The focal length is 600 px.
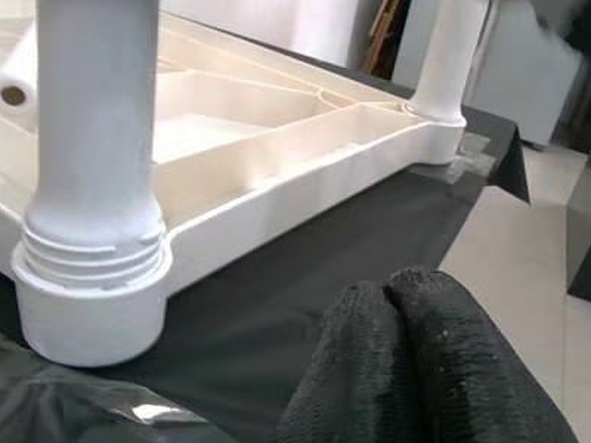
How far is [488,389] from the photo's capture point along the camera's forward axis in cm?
6.3

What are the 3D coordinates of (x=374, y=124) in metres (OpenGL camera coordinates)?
(0.060, 0.073, -0.451)

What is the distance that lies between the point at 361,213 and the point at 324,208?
27 millimetres

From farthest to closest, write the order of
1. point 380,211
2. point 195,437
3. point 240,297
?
point 380,211 → point 240,297 → point 195,437

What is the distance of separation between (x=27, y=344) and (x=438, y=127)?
0.340 meters

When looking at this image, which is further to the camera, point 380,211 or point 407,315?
point 380,211

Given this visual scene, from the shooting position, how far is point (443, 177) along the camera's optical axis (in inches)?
17.67

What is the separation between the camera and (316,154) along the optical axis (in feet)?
1.315

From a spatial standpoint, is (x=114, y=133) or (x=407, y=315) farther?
(x=114, y=133)

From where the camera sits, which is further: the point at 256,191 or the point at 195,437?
the point at 256,191

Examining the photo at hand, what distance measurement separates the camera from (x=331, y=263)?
0.307 meters

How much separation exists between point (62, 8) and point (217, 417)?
133 mm

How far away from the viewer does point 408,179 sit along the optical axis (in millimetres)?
433

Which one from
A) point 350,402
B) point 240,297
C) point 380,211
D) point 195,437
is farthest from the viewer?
point 380,211

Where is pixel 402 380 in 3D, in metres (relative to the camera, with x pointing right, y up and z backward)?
(0.012, -0.018, -0.069)

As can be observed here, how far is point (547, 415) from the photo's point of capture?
0.203 ft

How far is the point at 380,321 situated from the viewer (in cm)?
7.9

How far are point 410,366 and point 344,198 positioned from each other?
0.308 meters

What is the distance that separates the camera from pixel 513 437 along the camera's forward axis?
0.059 metres

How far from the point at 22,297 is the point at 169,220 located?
0.281 ft

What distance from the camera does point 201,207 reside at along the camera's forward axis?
308 mm

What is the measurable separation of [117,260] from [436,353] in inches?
6.55

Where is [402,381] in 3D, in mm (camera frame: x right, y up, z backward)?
(12, -19, -68)
